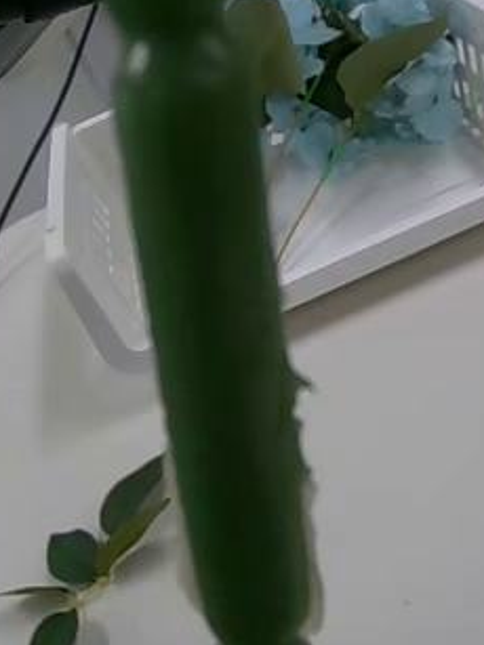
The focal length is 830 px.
Under 100 centimetres from the camera, the surface at x=424, y=242? Yes or no? Answer: yes
Can you measure the surface at x=424, y=242 to the surface at x=148, y=557? Spell it out. Answer: twenty-seven centimetres
What's the range from the camera to the surface at x=83, y=139? Spell it out. Answer: seventy-six centimetres
Depth check: which is nearer the camera, the surface at x=15, y=536 or the surface at x=419, y=547? Answer: the surface at x=419, y=547
